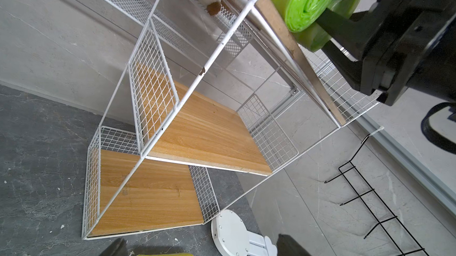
To slide the lime green roll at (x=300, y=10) to the horizontal centre of the photo, which way should it move, left or right?
left
If the lime green roll were moved to the opposite side of the gripper, would it then be to the left of the gripper from the camera's view?
yes
